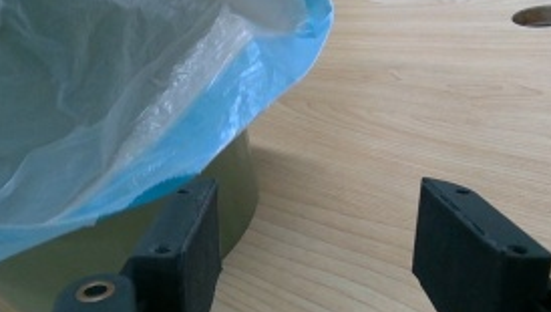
For this image, determine the depth of the round olive-green container at x=57, y=272.
Answer:
Looks like 0.188 m.
Range to the spot at x=234, y=63?
Answer:
Its depth is about 0.167 m.
Which sits in front relative to the camera, the spot at x=188, y=222 or the spot at x=65, y=109?
Answer:
Should be the spot at x=188, y=222.
Which is closer to the camera if you compare the spot at x=383, y=5 and the spot at x=47, y=292?
Answer:
The spot at x=47, y=292, I think.
How far do you reckon the spot at x=477, y=182 is from the round olive-green container at x=57, y=272?
Answer:
roughly 0.210 m
The spot at x=234, y=63 and the spot at x=47, y=292: distance?
Answer:
Best guess: 0.135 m.
Is the gap between the camera and the spot at x=477, y=182 smaller than 0.5 m? Return a boolean.
Answer:
True
Work out how far the spot at x=340, y=234 is from the camera's viewpoint.
Answer:
I'd estimate 0.223 m.
